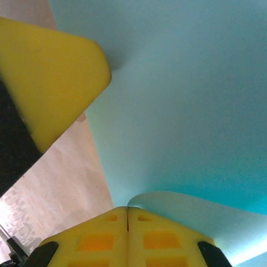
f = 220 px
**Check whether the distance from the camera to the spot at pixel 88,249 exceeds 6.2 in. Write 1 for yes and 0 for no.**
0

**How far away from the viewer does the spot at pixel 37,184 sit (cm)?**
20.2 cm.

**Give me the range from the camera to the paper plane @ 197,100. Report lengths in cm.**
6.9 cm.

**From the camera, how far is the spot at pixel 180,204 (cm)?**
8.7 cm.

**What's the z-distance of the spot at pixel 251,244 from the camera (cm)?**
7.3 cm.

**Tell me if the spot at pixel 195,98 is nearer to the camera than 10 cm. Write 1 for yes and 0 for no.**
1

